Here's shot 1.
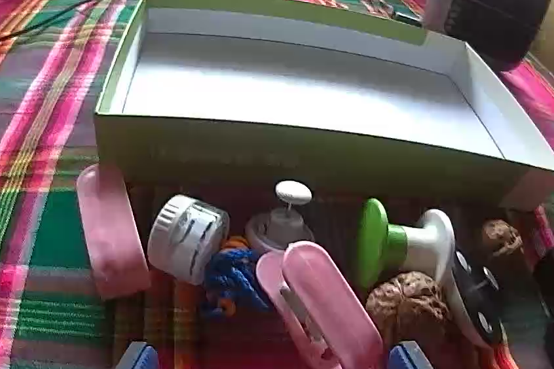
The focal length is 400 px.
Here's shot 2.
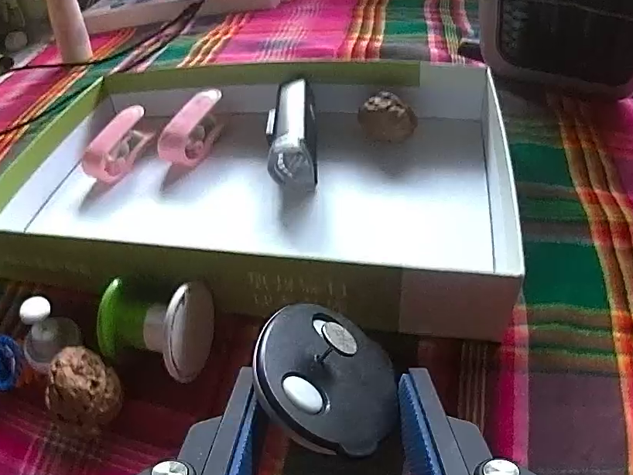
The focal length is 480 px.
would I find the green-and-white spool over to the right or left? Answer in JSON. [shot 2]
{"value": "left"}

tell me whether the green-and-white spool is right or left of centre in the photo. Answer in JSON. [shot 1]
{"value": "right"}

